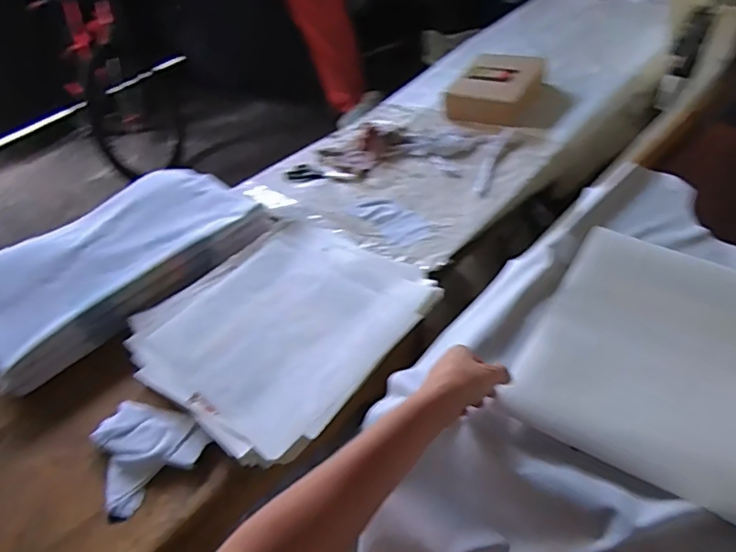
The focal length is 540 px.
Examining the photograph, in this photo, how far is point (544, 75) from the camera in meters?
1.510

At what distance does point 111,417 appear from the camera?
2.739ft

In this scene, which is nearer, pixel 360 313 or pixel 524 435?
pixel 524 435

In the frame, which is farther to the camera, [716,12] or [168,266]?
[716,12]

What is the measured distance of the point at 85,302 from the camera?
0.943 meters

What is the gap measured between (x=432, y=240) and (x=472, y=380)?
0.685 metres

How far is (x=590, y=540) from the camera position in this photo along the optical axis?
1.604 feet

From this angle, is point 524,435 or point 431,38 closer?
point 524,435

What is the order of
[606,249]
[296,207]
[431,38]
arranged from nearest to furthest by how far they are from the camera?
[606,249] < [296,207] < [431,38]

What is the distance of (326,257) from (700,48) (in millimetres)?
923

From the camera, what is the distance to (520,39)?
6.008ft

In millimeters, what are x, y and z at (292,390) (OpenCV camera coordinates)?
(-112, 168, 779)

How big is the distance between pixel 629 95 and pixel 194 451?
137.6 centimetres

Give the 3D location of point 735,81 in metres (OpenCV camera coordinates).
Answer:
(0.652, -0.345, 0.980)

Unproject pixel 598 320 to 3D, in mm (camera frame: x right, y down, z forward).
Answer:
(283, 55, 671)

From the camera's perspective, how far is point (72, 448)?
2.637 ft

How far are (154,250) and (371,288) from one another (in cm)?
45.4

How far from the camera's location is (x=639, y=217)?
30.45 inches

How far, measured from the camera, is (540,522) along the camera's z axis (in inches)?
20.08

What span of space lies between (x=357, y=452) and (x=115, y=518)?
492 millimetres

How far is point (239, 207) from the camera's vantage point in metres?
1.147

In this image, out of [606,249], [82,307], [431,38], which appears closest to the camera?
[606,249]

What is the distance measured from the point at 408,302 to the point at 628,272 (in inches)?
12.47
